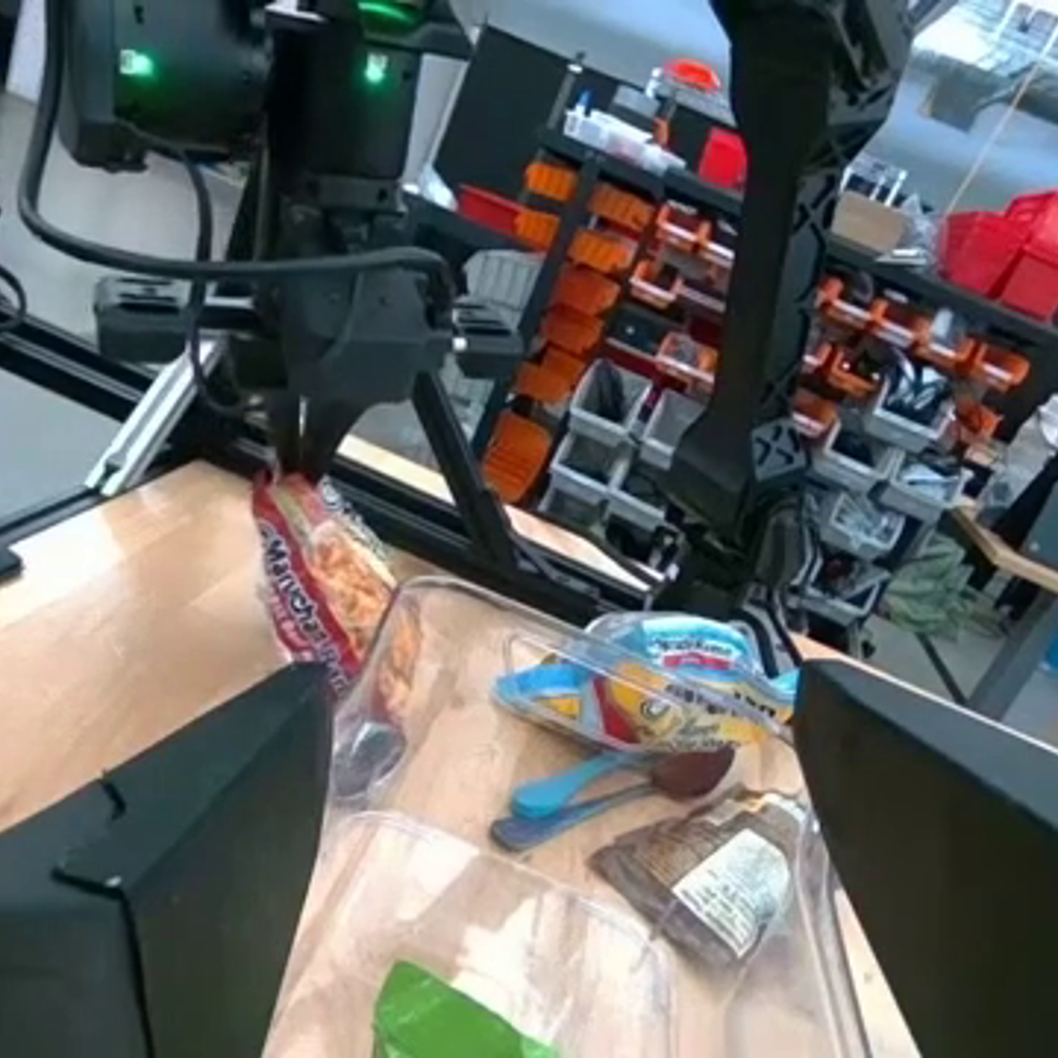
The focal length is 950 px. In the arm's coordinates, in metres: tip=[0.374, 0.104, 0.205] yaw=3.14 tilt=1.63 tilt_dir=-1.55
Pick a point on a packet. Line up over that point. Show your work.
Packet: pixel (312, 601)
Going straight down, the gripper lands: below the image
Gap right in the image ≈ -0.040 m
Gap up in the image ≈ 0.287 m
Image right, in the arm's axes = (cos(yaw), sin(yaw)) = (cos(3.14), sin(3.14)) = (-1.000, 0.002)
Image up, in the arm's axes = (-sin(yaw), cos(yaw)) = (-0.002, -1.000)
Move = gap right × image right + gap up × image up = -0.040 × (-1.000, 0.002) + 0.287 × (-0.002, -1.000) = (0.039, -0.287) m
Target = tip + move = (0.374, 0.104) + (0.039, -0.287) = (0.413, -0.183) m
Length of the move = √(0.039² + (-0.287)²) = 0.290 m
Lined up before moving (within 0.02 m)? 0.290 ≥ 0.02, so no
